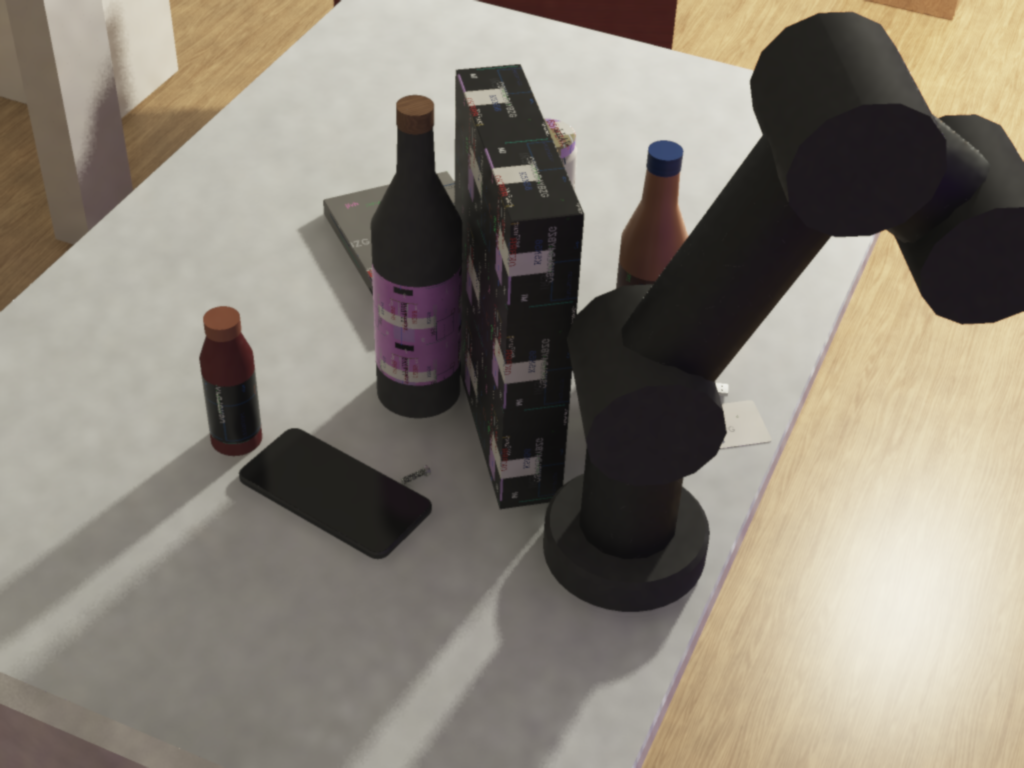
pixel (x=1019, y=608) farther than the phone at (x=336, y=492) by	1.0 metres
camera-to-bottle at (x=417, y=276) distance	1.3 metres
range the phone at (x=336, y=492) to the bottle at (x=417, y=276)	0.2 metres
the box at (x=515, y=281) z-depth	1.1 metres
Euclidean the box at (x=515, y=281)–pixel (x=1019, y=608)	1.4 metres
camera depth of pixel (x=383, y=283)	1.3 metres
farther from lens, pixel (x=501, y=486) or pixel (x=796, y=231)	pixel (x=501, y=486)
